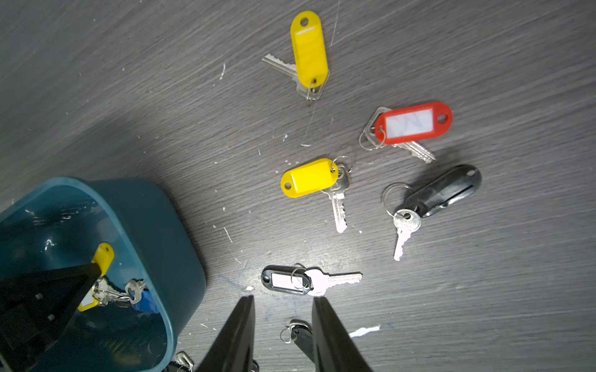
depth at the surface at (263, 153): 18.1 cm
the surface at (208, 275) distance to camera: 22.4 cm
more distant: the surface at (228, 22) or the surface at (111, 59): the surface at (111, 59)
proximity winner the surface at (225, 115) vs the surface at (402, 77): the surface at (402, 77)
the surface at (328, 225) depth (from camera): 18.0 cm
